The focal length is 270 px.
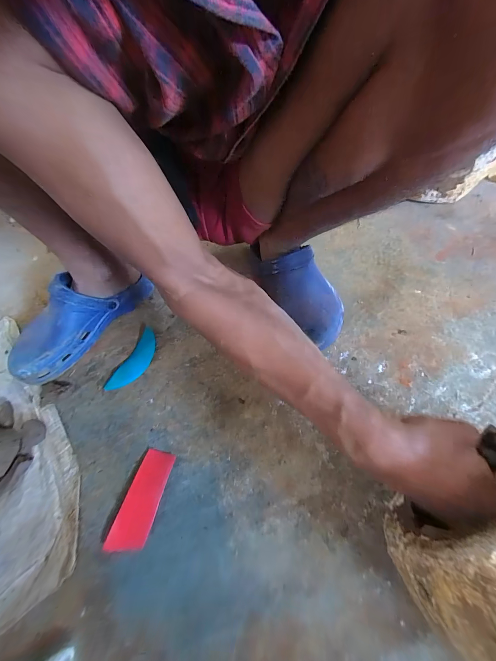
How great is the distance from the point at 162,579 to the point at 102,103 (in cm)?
43.2

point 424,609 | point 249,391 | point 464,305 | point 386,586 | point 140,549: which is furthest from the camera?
point 464,305

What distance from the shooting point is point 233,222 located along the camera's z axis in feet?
1.342

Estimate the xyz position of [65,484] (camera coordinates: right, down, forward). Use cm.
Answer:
(-24.0, 20.2, 34.9)

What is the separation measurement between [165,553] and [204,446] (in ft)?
0.389

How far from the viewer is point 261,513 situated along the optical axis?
321 mm

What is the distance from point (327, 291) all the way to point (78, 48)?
14.90 inches

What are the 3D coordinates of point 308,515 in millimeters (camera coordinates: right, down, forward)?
(71, 219, 314)

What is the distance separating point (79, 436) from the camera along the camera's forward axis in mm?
383

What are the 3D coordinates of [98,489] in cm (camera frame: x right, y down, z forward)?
(-19.5, 20.8, 34.7)

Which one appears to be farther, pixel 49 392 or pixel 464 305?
pixel 464 305

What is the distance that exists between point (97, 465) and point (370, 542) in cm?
35.1

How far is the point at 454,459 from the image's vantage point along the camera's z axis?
20.5 centimetres

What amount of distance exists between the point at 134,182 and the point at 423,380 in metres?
0.436

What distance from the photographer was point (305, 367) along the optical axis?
0.237 meters

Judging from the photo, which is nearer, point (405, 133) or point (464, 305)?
point (405, 133)

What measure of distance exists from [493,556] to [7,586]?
1.510ft

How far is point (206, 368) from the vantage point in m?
0.433

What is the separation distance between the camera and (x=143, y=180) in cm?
19.1

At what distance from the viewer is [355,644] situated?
10.07 inches

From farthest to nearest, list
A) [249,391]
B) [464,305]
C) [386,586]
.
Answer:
[464,305] > [249,391] > [386,586]

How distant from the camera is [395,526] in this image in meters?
0.250
